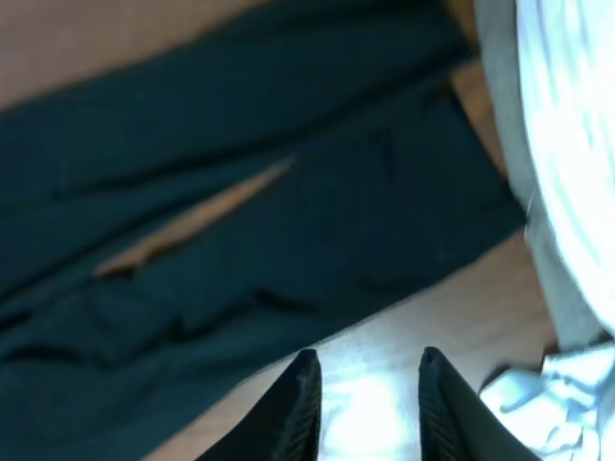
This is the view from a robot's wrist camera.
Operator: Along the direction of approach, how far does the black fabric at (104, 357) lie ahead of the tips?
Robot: About 214 millimeters.
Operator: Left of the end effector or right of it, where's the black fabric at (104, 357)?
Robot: Left.
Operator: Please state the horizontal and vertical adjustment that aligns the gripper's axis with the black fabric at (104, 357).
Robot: Left 238 millimeters, then down 187 millimeters.
